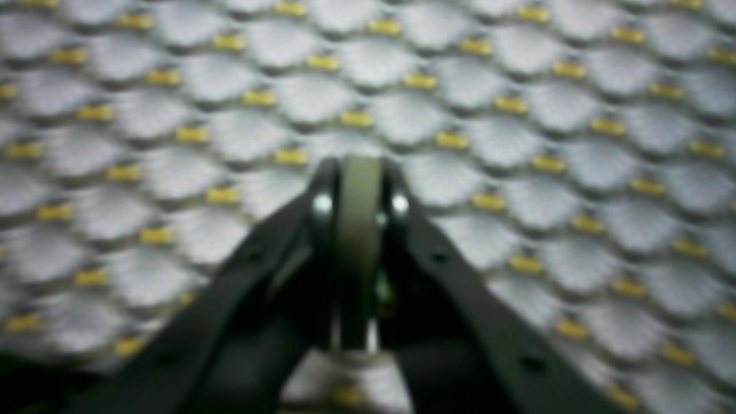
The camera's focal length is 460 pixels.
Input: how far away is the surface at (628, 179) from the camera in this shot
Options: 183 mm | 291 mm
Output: 183 mm
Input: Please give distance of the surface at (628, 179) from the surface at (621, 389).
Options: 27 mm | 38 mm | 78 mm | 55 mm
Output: 78 mm
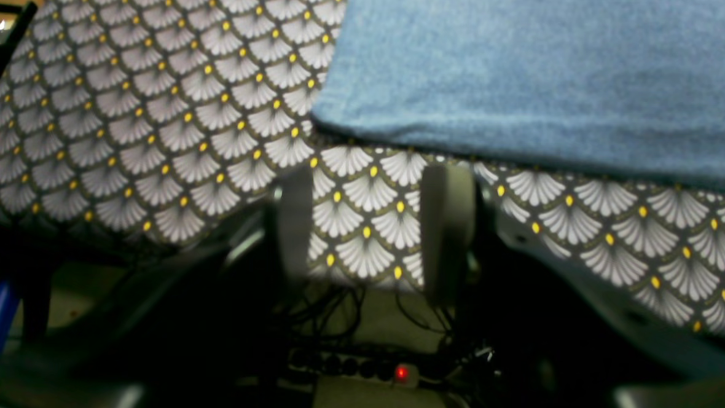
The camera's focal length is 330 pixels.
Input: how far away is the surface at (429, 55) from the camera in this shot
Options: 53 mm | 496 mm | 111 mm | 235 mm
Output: 235 mm
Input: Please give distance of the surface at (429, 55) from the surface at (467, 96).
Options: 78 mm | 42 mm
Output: 42 mm
